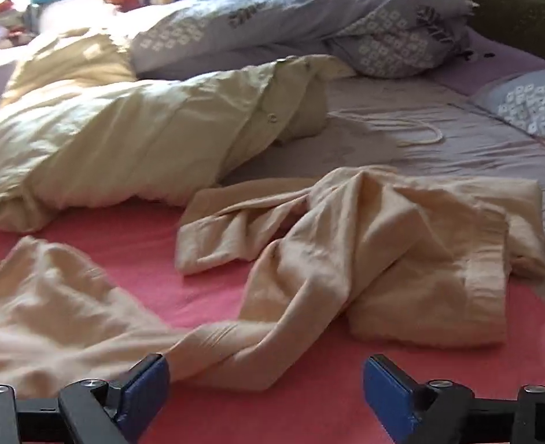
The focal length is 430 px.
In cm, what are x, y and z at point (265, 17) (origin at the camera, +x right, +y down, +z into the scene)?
(-1.5, -45.5, 88.4)

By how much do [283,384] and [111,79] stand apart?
75.8 centimetres

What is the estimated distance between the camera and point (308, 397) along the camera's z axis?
0.220 meters

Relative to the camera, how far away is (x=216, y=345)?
218 mm

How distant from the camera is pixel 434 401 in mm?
81

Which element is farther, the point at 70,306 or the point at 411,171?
the point at 411,171

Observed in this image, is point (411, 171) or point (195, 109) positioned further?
point (411, 171)

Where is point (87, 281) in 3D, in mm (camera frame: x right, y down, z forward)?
(-138, 42, 299)

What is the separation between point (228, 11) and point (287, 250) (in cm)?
78.5

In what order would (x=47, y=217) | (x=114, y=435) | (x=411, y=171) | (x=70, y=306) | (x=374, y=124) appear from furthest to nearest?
(x=374, y=124)
(x=411, y=171)
(x=47, y=217)
(x=70, y=306)
(x=114, y=435)

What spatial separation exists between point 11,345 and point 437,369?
0.268 metres

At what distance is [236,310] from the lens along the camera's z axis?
0.974 feet

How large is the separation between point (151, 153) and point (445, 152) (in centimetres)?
40.0

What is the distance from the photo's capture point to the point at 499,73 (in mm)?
849

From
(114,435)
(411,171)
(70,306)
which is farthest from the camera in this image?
(411,171)

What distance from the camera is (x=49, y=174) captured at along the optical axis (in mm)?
405

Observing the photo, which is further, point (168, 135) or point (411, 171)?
point (411, 171)

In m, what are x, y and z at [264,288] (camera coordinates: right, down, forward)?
(-0.005, 0.043, 0.280)

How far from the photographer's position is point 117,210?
0.436 metres

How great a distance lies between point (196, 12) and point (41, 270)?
30.88 inches

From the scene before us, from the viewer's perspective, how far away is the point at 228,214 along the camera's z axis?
38.1 cm

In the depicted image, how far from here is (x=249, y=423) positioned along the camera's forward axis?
0.674ft

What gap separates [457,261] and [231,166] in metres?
0.270
